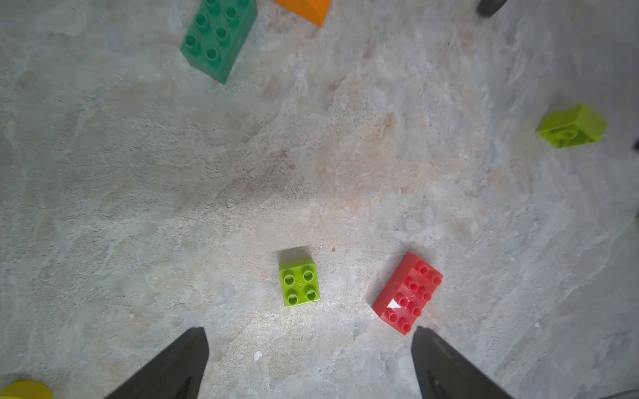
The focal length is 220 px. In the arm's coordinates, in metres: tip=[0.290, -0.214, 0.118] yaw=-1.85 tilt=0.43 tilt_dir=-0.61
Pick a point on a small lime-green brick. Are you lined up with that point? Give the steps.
Small lime-green brick: at (299, 283)
Spot straight below the gripper: (295, 268)
Offset right in the picture ≈ 0.003 m
Offset up in the picture ≈ -0.012 m
Picture right, in the arm's axes = (cos(yaw), sin(yaw)) = (cos(-1.85), sin(-1.85)) = (-0.276, -0.961)
Picture up, in the arm's axes = (-sin(yaw), cos(yaw)) = (0.961, -0.276)
Move = offset right · picture right + offset up · picture up = 0.003 · (-0.276, -0.961) + (-0.012) · (0.961, -0.276) = (-0.012, 0.000) m
Target = tip + move = (0.290, -0.214) + (-0.012, 0.000) = (0.278, -0.214) m
Distance to move = √((-0.012)² + 0.000²) = 0.012 m
Lined up (within 0.02 m)? 0.012 < 0.02, so yes
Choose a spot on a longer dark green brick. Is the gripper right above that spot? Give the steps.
Longer dark green brick: at (220, 38)
Spot straight below the gripper: (295, 268)
Offset right in the picture ≈ -0.053 m
Offset up in the picture ≈ 0.164 m
Picture right, in the arm's axes = (cos(yaw), sin(yaw)) = (cos(-1.85), sin(-1.85)) = (-0.276, -0.961)
Picture up, in the arm's axes = (-sin(yaw), cos(yaw)) = (0.961, -0.276)
Move = offset right · picture right + offset up · picture up = -0.053 · (-0.276, -0.961) + 0.164 · (0.961, -0.276) = (0.172, 0.006) m
Target = tip + move = (0.290, -0.214) + (0.172, 0.006) = (0.462, -0.208) m
Distance to move = √(0.172² + 0.006²) = 0.172 m
Lined up (within 0.02 m)? 0.172 ≥ 0.02, so no
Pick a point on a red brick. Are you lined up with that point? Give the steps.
Red brick: at (408, 293)
Spot straight below the gripper: (295, 268)
Offset right in the picture ≈ 0.100 m
Offset up in the picture ≈ -0.026 m
Picture right, in the arm's axes = (cos(yaw), sin(yaw)) = (cos(-1.85), sin(-1.85)) = (-0.276, -0.961)
Picture up, in the arm's axes = (-sin(yaw), cos(yaw)) = (0.961, -0.276)
Move = offset right · picture right + offset up · picture up = 0.100 · (-0.276, -0.961) + (-0.026) · (0.961, -0.276) = (-0.053, -0.089) m
Target = tip + move = (0.290, -0.214) + (-0.053, -0.089) = (0.237, -0.303) m
Distance to move = √((-0.053)² + (-0.089)²) = 0.104 m
Lined up (within 0.02 m)? 0.104 ≥ 0.02, so no
